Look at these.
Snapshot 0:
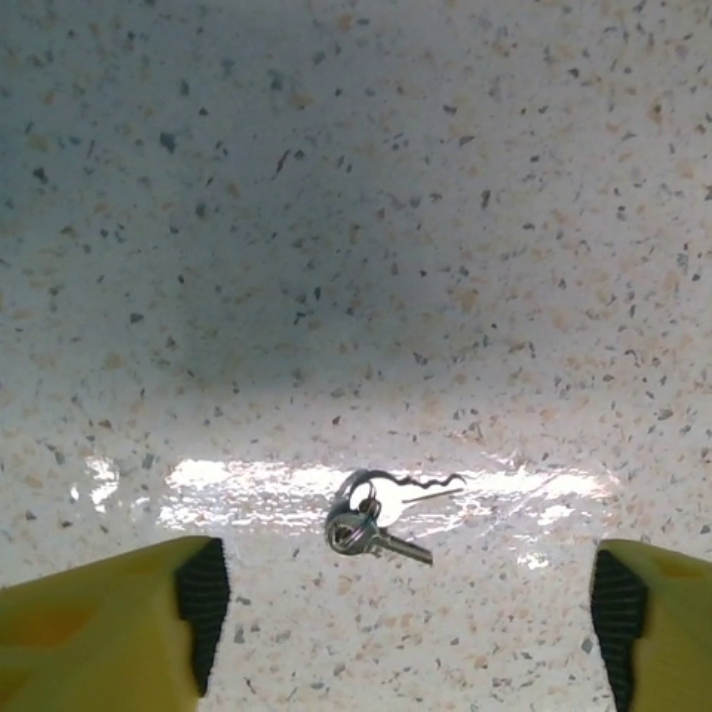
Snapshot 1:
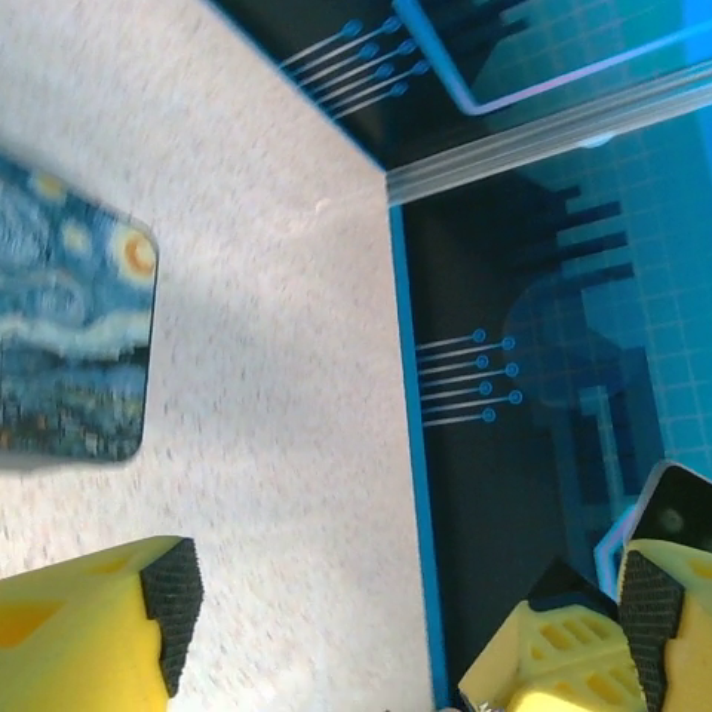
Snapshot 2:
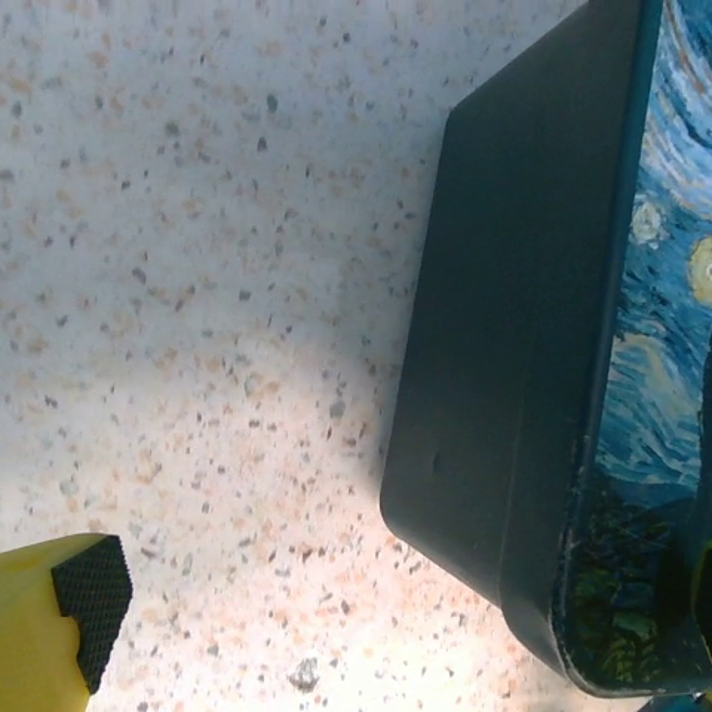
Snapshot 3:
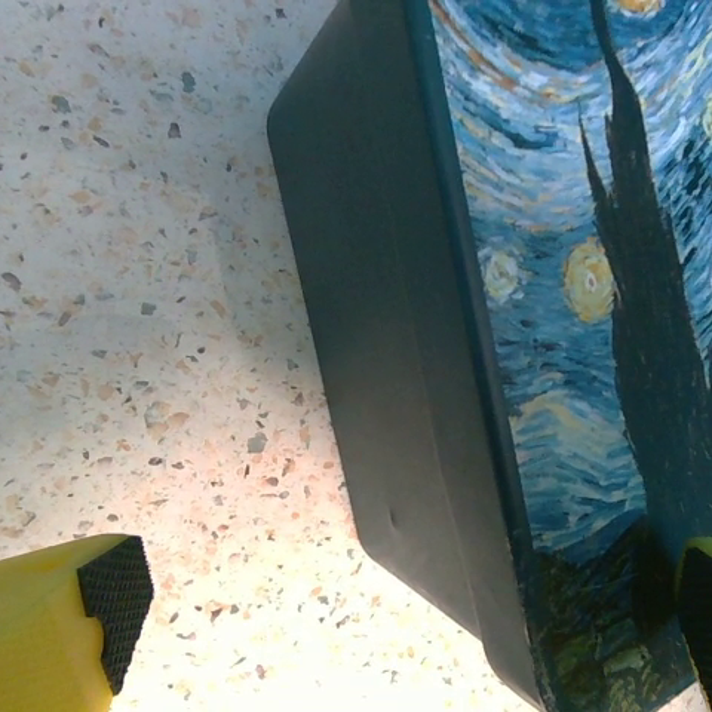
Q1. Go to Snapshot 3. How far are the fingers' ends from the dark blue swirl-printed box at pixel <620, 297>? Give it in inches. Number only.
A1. 2.1

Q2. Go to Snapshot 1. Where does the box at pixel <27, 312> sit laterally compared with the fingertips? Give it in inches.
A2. 6.4 to the left

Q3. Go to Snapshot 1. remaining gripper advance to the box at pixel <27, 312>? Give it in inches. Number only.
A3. 6.2

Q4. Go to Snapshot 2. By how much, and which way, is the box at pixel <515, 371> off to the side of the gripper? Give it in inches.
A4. 0.8 to the right

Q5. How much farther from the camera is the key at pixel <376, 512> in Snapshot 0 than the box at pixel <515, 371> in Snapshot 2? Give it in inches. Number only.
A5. 1.5

